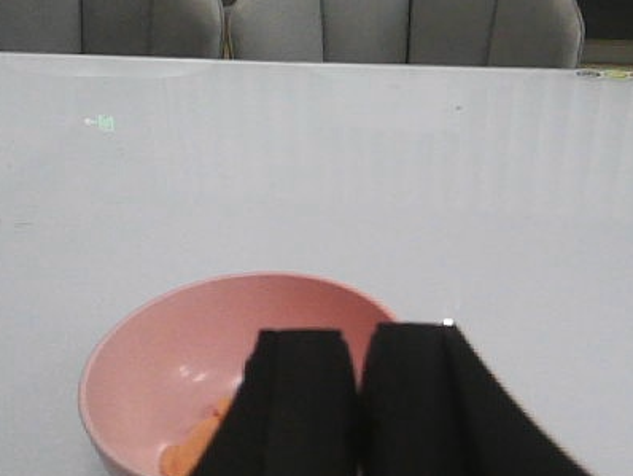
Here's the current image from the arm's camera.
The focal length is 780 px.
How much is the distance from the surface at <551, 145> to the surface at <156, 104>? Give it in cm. ~38.1 cm
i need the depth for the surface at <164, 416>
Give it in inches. Estimated at 14.8 in.
